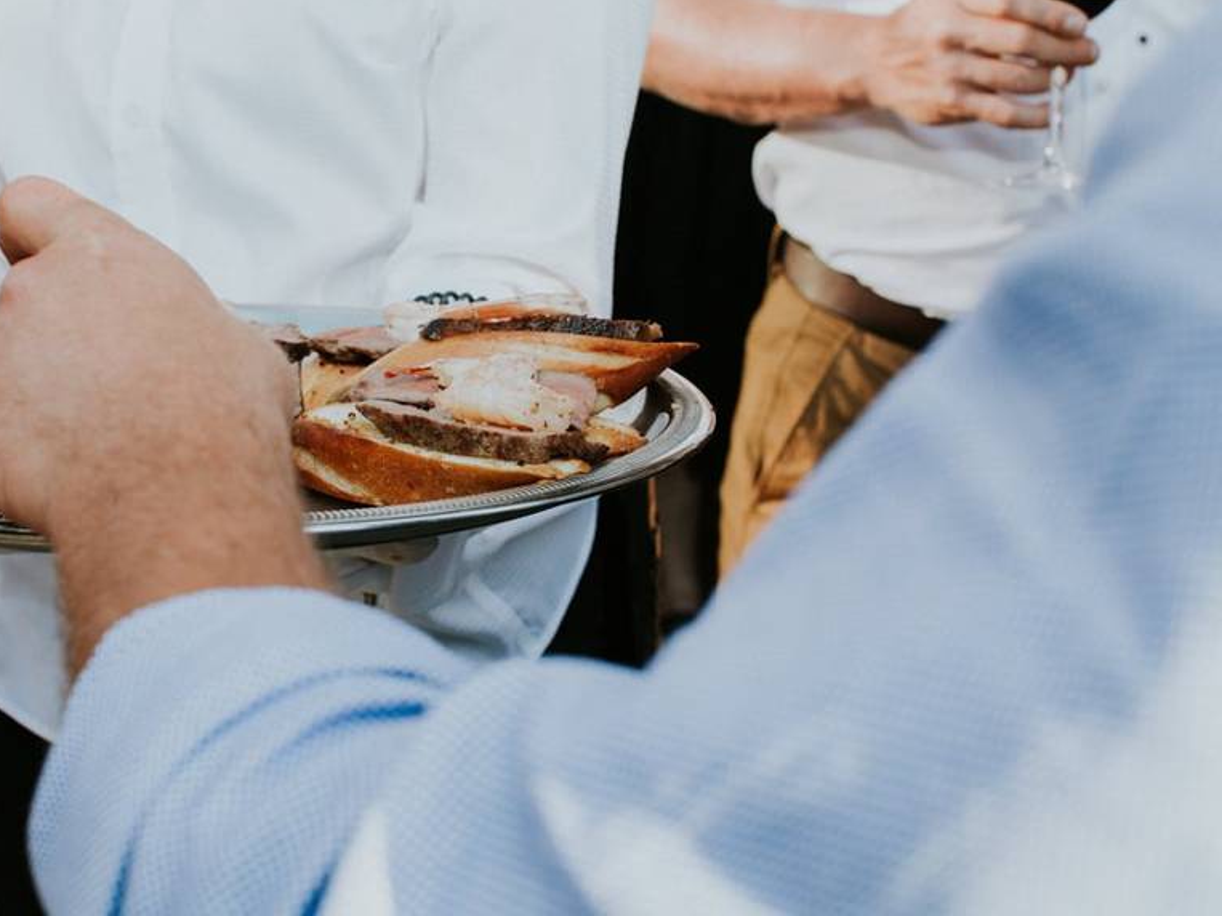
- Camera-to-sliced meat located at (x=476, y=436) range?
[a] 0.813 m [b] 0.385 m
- [a] 0.813 m
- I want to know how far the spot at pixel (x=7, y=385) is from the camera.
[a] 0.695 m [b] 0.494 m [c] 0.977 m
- [a] 0.695 m
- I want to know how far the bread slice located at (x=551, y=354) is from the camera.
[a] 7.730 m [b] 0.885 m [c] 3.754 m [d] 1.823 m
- [b] 0.885 m
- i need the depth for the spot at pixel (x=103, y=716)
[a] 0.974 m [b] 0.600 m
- [b] 0.600 m
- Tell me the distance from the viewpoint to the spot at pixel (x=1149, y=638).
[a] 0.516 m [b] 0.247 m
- [a] 0.516 m
